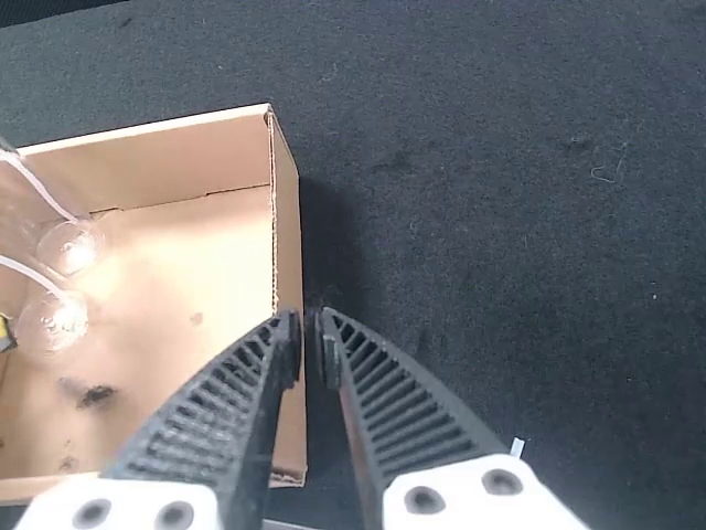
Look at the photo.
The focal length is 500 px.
less depth (the surface at (501, 483) vs the surface at (310, 94)) ... The surface at (501, 483).
the surface at (628, 296) vs the surface at (453, 63) closest ... The surface at (628, 296).
viewer distance to the surface at (163, 91) ... 0.31 m.
depth gap the surface at (162, 76) vs the surface at (399, 197) ... 0.07 m.
point-to-point distance the surface at (501, 483)–the surface at (162, 76) ... 0.32 m.
